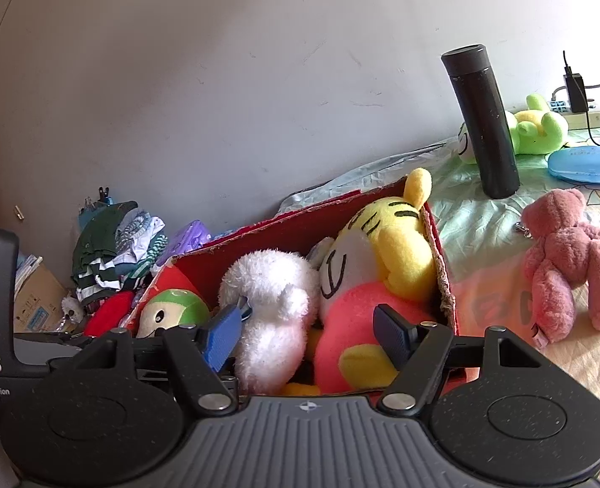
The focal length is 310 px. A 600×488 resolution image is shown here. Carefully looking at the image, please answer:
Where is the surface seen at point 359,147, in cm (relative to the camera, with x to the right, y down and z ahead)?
(12.6, -20.4, 64.0)

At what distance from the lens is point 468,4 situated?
1.309ft

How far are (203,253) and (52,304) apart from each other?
1040mm

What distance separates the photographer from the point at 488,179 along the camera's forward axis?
0.361 metres

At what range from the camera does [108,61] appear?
62.1 centimetres

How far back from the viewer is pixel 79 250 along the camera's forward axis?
2.193 ft

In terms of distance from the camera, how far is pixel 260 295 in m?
0.204

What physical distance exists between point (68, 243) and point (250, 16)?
1.225 metres

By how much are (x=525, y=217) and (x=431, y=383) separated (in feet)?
0.947

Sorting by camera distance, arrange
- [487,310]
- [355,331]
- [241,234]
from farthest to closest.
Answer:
[241,234] > [487,310] > [355,331]

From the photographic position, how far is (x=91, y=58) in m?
0.621

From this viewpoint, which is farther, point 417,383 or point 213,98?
point 213,98

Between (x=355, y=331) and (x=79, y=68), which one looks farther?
(x=79, y=68)

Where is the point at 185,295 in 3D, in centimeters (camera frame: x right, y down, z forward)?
(-10.9, 4.9, 28.4)

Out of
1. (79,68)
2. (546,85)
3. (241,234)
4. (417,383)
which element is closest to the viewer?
(417,383)

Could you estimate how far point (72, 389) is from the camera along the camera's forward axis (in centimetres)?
5.0

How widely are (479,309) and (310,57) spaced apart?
54.3cm

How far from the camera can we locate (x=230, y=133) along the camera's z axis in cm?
69.0

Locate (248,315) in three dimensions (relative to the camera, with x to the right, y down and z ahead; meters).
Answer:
(-0.032, 0.045, 0.195)

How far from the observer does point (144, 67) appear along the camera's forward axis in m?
0.621

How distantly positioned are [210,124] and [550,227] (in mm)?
694

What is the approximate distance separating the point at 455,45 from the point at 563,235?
45.5 centimetres
